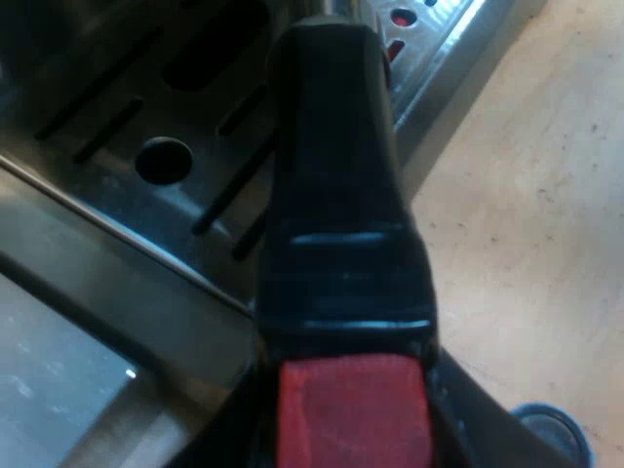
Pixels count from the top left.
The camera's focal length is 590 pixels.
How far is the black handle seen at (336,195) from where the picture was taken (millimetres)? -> 97
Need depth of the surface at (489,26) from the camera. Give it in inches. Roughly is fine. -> 10
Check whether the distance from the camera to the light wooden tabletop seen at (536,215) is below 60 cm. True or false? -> true
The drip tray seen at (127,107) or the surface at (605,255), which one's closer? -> drip tray seen at (127,107)
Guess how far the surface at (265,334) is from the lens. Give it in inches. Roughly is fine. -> 3
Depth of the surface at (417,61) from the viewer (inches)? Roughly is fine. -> 9
